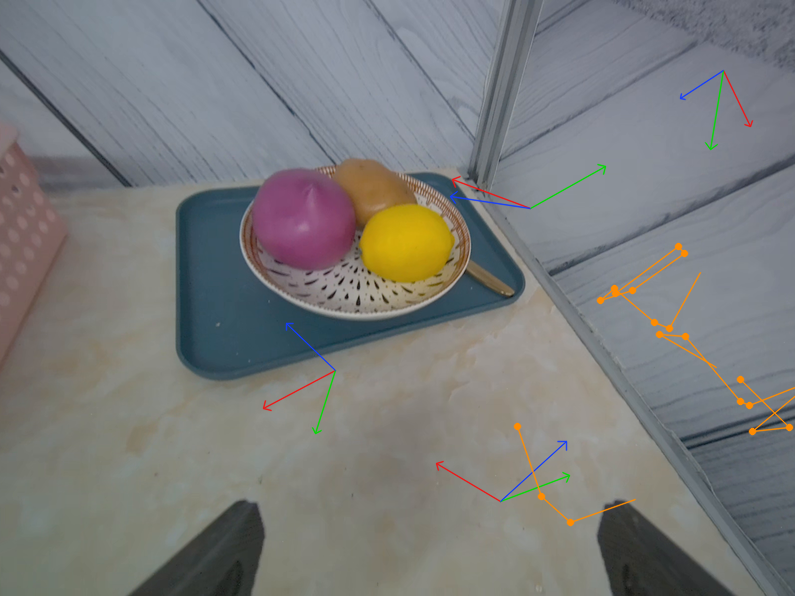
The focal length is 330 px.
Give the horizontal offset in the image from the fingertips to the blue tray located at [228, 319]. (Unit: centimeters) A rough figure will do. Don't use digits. Seventeen centimetres to the left
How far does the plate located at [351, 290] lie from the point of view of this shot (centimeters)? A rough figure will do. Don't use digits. Twenty-nine centimetres
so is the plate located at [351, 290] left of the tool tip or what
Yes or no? Yes
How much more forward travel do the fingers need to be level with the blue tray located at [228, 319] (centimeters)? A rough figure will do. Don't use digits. Seventeen centimetres
